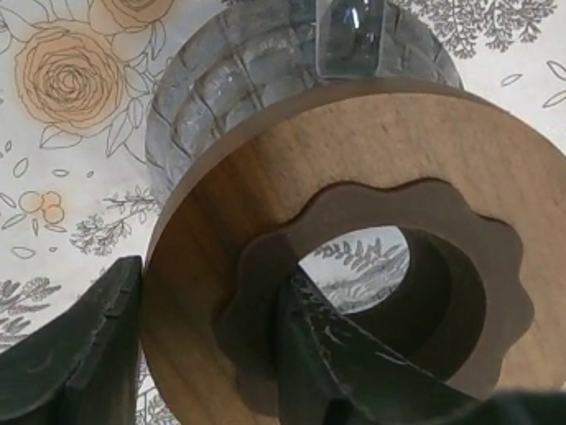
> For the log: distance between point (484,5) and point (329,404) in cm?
roughly 18.7 cm
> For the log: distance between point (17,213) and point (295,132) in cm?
roughly 16.2 cm
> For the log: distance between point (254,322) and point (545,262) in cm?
roughly 6.2 cm
